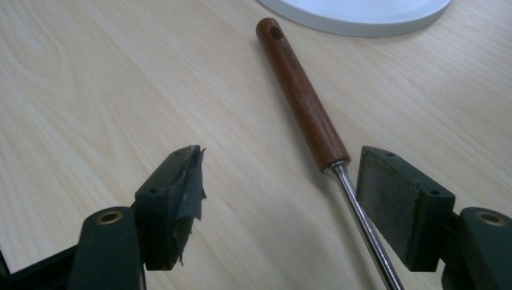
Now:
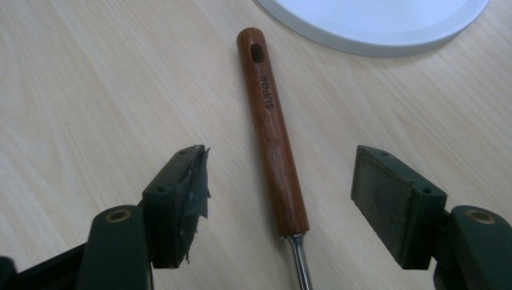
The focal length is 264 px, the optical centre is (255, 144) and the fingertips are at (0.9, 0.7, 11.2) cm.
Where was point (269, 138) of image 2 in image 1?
[299, 90]
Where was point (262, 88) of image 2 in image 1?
[285, 56]
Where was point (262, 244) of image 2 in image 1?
[304, 188]
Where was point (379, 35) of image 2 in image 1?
[374, 17]
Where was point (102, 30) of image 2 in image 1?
[139, 36]
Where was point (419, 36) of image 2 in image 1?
[407, 16]
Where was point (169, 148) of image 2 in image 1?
[207, 116]
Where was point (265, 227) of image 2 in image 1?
[305, 173]
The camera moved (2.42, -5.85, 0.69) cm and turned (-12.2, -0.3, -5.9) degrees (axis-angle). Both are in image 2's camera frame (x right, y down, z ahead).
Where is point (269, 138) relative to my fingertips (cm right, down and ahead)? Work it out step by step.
Same point in image 1: (299, 90)
Lens distortion: small
With the camera's turn undone = (299, 90) rotated by (12.2, 0.3, 5.9) degrees = (312, 33)
Disparity in y = 33 − 138 = -105 px
Pixels from centre = 33 − 144 = -111 px
Depth = (focal length × move down − pixels from centre × move ahead) / disparity = (264 × (-5.85) − (-111) × 0.69) / (-105) = (-1544.4 − (-76.59)) / (-105) = -1467.81 / (-105) = 14.0 cm
Right of the camera = (x − centre x) × depth / focal length = (269 − 255) × 14.0 / 264 = 0.7 cm
Down from the camera = (y − centre y) × depth / focal length = (138 − 144) × 14.0 / 264 = -0.3 cm
From the fingertips = (right, down, depth) − fingertips = (0.7, -0.3, 14.0) − (0.9, 0.7, 11.2) = (-0.2, -1.0, 2.8) cm
Between the fingers? no
